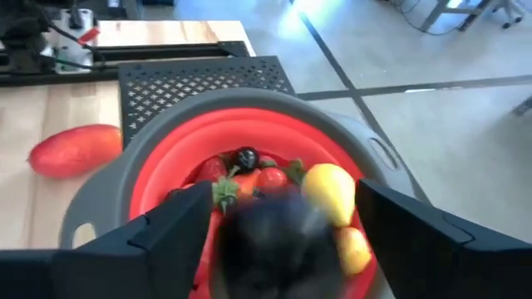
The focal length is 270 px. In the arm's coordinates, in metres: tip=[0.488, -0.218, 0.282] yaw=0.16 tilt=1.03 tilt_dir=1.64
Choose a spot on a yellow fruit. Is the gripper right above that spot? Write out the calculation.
Yellow fruit: at (355, 252)
Spot straight below the gripper: below the image
Error right in the image: about 0.066 m
Error up in the image: about 0.005 m
Image right, in the arm's axes = (cos(yaw), sin(yaw)) = (cos(0.16), sin(0.16)) = (0.987, 0.159)
Image up, in the arm's axes = (-sin(yaw), cos(yaw)) = (-0.159, 0.987)
Move = error right * image right + error up * image up = 0.066 * (0.987, 0.159) + 0.005 * (-0.159, 0.987) = (0.064, 0.015) m
New position = tip + move = (0.488, -0.218) + (0.064, 0.015) = (0.552, -0.203) m
Length of the move = sqrt(0.064^2 + 0.015^2) = 0.066 m
Lined up (within 0.02 m)? 0.066 >= 0.02, so no
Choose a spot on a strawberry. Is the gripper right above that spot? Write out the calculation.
Strawberry: at (213, 170)
Spot straight below the gripper: below the image
Error right in the image: about -0.038 m
Error up in the image: about 0.076 m
Image right, in the arm's axes = (cos(yaw), sin(yaw)) = (cos(0.16), sin(0.16)) = (0.987, 0.159)
Image up, in the arm's axes = (-sin(yaw), cos(yaw)) = (-0.159, 0.987)
Move = error right * image right + error up * image up = -0.038 * (0.987, 0.159) + 0.076 * (-0.159, 0.987) = (-0.050, 0.069) m
New position = tip + move = (0.488, -0.218) + (-0.050, 0.069) = (0.438, -0.149) m
Length of the move = sqrt((-0.050)^2 + 0.069^2) = 0.085 m
Lined up (within 0.02 m)? 0.085 >= 0.02, so no
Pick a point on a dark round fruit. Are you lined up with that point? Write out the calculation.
Dark round fruit: at (246, 157)
Spot straight below the gripper: below the image
Error right in the image: about -0.012 m
Error up in the image: about 0.084 m
Image right, in the arm's axes = (cos(yaw), sin(yaw)) = (cos(0.16), sin(0.16)) = (0.987, 0.159)
Image up, in the arm's axes = (-sin(yaw), cos(yaw)) = (-0.159, 0.987)
Move = error right * image right + error up * image up = -0.012 * (0.987, 0.159) + 0.084 * (-0.159, 0.987) = (-0.025, 0.081) m
New position = tip + move = (0.488, -0.218) + (-0.025, 0.081) = (0.463, -0.137) m
Length of the move = sqrt((-0.025)^2 + 0.081^2) = 0.085 m
Lined up (within 0.02 m)? 0.085 >= 0.02, so no
